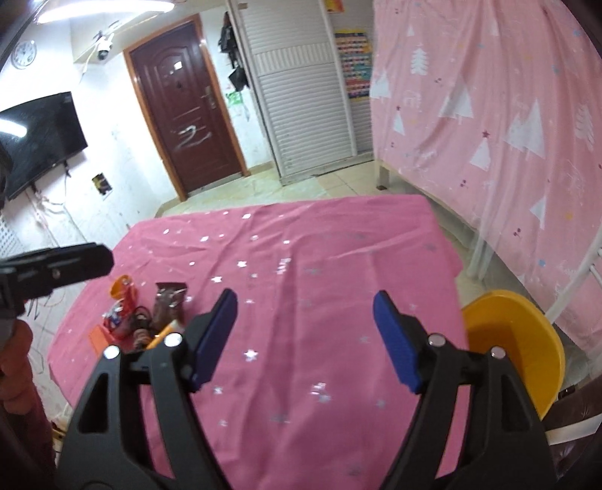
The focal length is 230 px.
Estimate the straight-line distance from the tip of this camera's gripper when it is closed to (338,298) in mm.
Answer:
73

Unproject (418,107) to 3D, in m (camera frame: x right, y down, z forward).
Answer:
(0.611, -0.704, 1.006)

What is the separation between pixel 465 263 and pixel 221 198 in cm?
222.2

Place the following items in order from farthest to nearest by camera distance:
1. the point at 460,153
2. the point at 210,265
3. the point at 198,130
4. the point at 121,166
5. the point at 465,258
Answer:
the point at 198,130 → the point at 121,166 → the point at 465,258 → the point at 460,153 → the point at 210,265

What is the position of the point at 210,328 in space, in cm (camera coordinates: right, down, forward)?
(-3.8, 3.7, 8.4)

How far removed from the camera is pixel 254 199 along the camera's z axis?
82.00 inches

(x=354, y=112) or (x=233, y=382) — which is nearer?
(x=233, y=382)

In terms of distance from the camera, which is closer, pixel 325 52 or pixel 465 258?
pixel 465 258

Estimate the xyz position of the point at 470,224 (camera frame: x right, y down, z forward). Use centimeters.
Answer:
(77.2, -6.0, 88.8)

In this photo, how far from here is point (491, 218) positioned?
0.74 m

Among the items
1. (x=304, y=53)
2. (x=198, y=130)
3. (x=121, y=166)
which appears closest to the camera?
(x=304, y=53)

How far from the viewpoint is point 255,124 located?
2.27 metres

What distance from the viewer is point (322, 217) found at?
29.1cm

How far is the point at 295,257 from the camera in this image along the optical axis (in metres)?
0.25

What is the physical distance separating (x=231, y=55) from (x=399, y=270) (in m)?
2.16

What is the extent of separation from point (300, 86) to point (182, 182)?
176.1 centimetres

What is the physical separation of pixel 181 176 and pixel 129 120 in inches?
39.17

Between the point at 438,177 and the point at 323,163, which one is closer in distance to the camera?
the point at 438,177

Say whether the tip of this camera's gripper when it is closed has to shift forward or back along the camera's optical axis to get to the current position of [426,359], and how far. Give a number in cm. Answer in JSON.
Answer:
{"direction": "back", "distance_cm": 6.3}

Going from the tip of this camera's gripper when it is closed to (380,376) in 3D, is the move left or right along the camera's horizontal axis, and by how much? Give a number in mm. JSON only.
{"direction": "right", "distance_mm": 51}

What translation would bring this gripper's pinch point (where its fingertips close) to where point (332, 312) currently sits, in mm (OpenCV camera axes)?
(21, 26, 56)

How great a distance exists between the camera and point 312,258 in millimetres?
241

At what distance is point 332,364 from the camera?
0.15 meters

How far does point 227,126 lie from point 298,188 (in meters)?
1.10

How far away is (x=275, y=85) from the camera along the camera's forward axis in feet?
5.25

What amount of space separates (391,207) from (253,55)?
1.88m

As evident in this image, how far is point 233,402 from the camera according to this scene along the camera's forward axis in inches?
5.30
